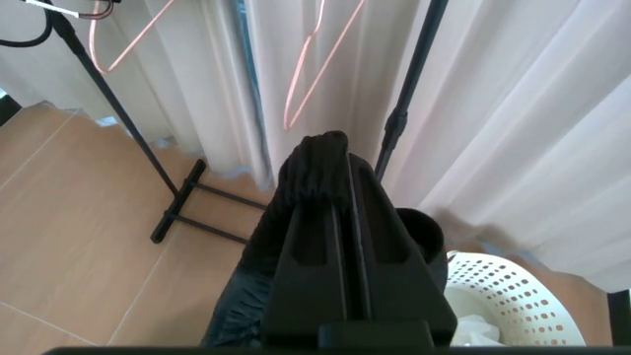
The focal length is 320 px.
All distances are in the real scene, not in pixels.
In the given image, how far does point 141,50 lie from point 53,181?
2.571 ft

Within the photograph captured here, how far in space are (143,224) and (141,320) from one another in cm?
35.2

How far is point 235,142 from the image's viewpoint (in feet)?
4.077

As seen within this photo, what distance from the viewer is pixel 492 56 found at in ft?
2.039

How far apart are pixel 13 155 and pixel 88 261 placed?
0.648 meters

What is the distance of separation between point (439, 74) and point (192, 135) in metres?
0.946

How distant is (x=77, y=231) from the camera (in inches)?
46.67

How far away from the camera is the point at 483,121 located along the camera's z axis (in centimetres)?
77.2

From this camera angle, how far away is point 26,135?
1.384 metres

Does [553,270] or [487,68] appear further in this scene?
[553,270]

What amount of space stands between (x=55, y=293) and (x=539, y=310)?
4.985ft

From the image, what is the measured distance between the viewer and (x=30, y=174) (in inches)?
50.88

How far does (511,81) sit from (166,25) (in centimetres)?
81.4

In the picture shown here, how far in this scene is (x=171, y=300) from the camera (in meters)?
1.084

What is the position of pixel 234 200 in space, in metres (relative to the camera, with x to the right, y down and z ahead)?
(-0.321, 0.093, 1.280)

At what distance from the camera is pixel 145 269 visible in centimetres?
113.0

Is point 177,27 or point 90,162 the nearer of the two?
point 177,27

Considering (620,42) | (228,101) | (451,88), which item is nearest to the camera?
(620,42)

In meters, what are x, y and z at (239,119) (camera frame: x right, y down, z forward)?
(-0.248, -0.194, 1.057)

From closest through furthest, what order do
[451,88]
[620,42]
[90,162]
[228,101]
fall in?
[620,42] → [451,88] → [228,101] → [90,162]

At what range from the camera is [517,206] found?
3.122 feet

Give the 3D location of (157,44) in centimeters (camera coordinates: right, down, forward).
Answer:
(-43.5, -37.0, 87.2)
